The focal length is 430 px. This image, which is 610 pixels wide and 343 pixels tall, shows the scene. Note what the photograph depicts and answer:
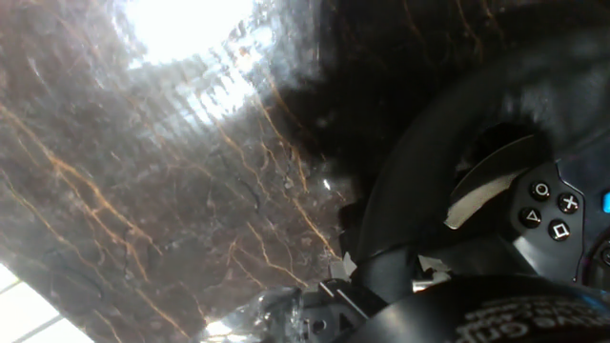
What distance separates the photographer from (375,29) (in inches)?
11.33

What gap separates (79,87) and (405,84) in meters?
0.219

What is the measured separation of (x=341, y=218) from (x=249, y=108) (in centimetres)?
11.6

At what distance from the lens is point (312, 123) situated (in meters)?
0.309

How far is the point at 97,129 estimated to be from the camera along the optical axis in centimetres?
29.4

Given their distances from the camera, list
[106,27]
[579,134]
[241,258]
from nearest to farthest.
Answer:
[579,134] → [106,27] → [241,258]

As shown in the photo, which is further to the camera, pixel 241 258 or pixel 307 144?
pixel 241 258

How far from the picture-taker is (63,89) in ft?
0.921

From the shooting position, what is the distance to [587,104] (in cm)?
21.9

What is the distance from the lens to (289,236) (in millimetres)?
347

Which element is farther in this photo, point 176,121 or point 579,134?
point 176,121

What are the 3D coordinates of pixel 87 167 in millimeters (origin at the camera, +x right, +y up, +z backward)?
(-157, 5, -303)

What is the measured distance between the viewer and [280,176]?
0.324 m

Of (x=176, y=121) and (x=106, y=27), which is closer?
(x=106, y=27)

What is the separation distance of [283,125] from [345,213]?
0.090m

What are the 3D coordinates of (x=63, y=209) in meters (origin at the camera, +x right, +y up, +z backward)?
(-0.180, -0.025, -0.314)

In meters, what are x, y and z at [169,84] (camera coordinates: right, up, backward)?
(-0.094, 0.060, -0.287)

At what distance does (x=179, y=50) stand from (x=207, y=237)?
0.142 metres

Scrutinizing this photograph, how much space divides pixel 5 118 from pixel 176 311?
19.3 cm

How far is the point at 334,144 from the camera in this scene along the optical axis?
318 mm

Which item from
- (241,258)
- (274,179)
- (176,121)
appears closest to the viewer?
(176,121)

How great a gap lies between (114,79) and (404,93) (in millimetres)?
196

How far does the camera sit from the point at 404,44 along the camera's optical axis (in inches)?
11.58
